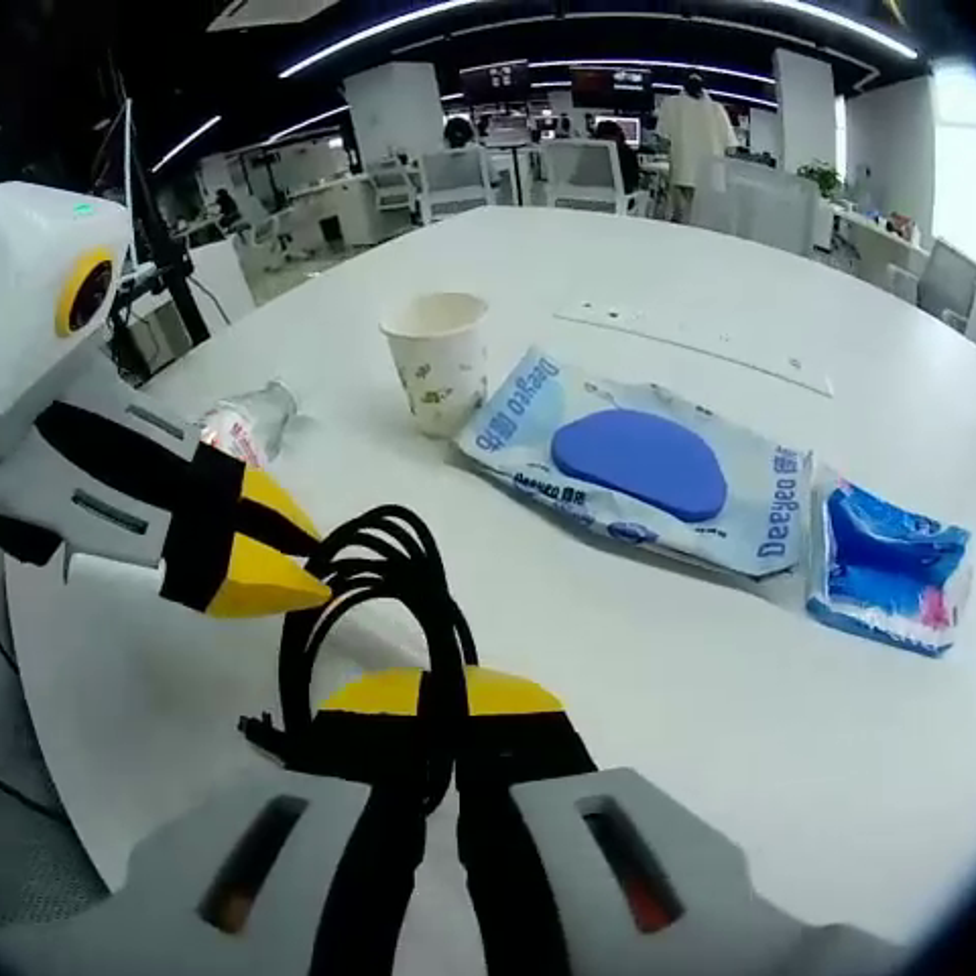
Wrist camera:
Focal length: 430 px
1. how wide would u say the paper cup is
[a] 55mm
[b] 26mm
[a] 55mm
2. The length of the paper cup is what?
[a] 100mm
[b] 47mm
[a] 100mm
